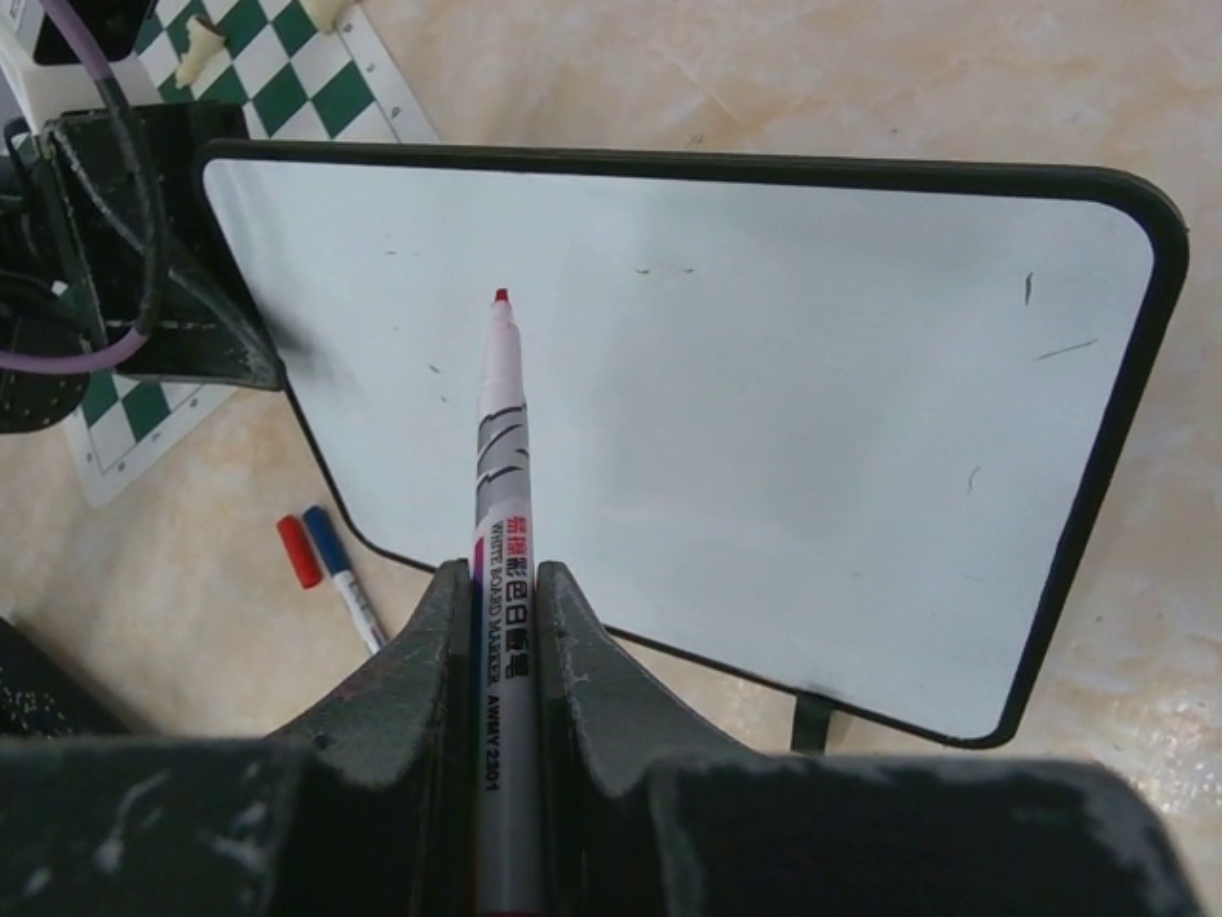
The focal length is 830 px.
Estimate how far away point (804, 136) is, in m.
0.367
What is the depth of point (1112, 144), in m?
0.314
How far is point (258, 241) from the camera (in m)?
0.295
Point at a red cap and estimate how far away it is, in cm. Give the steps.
Pixel: (300, 554)
Edge pixels: (285, 515), (313, 585)
Apparent size = sqrt((313 - 285)^2 + (585 - 515)^2) = 75 px
Actual size: about 4.2 cm
Distance = focal length * actual size / apparent size = 830 * 4.2 / 75 = 46.5 cm
